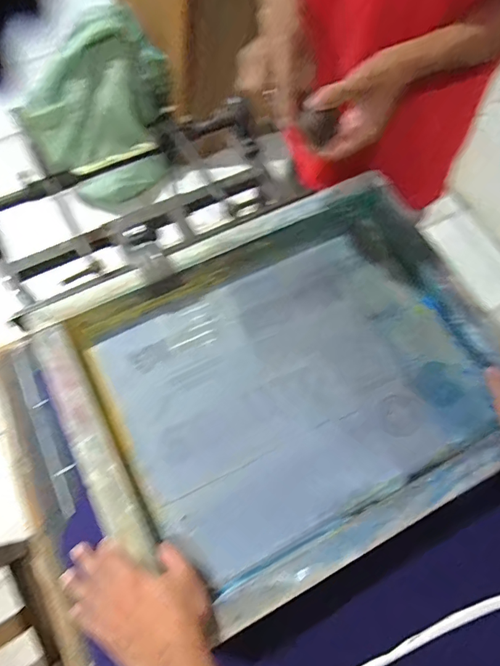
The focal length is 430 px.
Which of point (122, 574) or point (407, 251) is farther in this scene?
point (407, 251)

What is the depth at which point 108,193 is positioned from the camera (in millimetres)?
1636

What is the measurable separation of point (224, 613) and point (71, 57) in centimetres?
161.6

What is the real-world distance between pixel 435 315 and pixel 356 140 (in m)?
0.267

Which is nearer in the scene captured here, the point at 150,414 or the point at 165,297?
the point at 150,414

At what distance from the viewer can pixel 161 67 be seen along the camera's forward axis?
1510 mm

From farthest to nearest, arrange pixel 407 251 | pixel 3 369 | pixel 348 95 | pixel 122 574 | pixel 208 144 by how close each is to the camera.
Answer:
pixel 208 144, pixel 407 251, pixel 3 369, pixel 348 95, pixel 122 574

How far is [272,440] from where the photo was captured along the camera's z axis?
569mm

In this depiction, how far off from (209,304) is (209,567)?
1.157 ft

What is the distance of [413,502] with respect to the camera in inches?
19.32

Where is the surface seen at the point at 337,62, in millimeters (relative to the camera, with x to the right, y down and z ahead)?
(124, -375, 650)

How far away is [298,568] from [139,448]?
0.815 ft

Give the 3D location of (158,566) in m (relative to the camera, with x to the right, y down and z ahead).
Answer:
(-0.101, 0.258, 0.455)

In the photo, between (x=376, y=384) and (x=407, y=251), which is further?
(x=407, y=251)

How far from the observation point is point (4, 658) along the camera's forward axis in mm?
978

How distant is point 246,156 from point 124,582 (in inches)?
28.28

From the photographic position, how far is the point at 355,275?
68.1cm

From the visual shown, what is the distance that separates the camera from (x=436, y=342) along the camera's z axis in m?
0.627

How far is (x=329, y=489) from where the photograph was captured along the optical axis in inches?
21.16

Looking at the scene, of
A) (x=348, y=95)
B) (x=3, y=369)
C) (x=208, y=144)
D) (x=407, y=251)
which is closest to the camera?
(x=348, y=95)

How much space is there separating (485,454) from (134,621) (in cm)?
44.2

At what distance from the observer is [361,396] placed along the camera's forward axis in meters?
0.591

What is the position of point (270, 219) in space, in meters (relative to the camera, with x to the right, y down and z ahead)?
(0.032, -0.169, 0.683)
